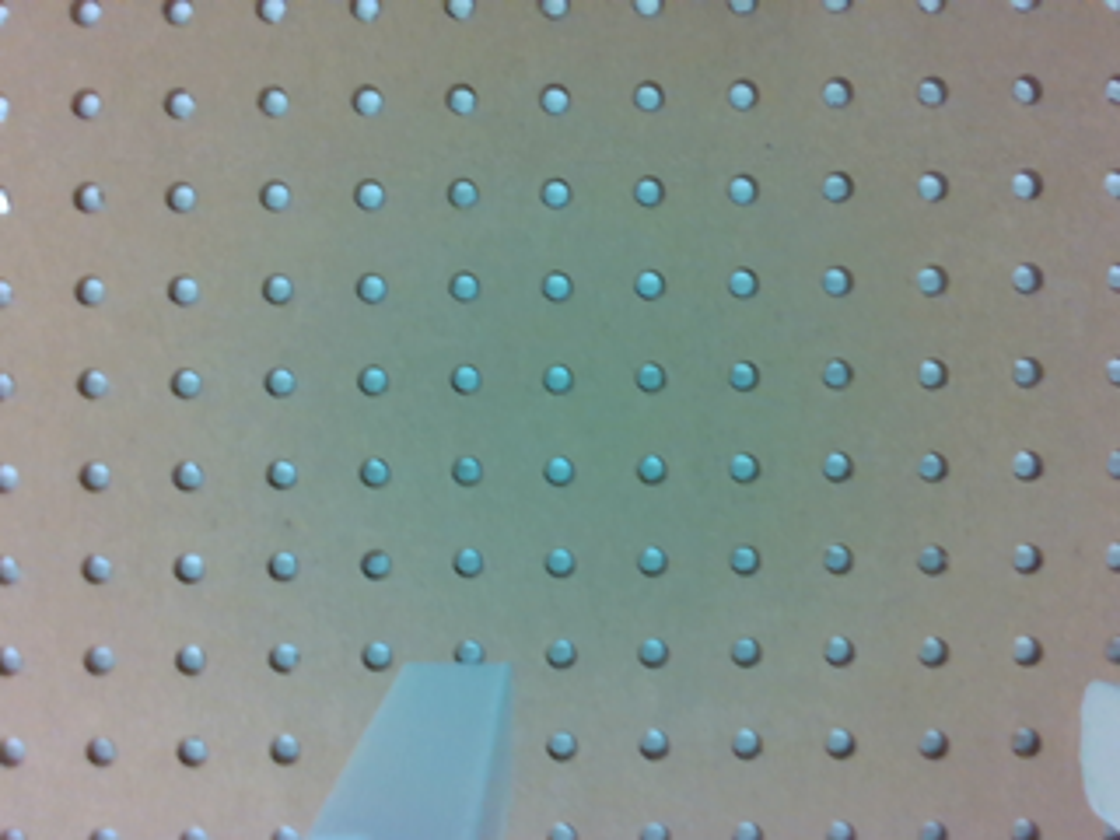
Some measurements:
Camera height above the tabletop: 294 millimeters
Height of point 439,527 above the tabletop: 0 millimeters
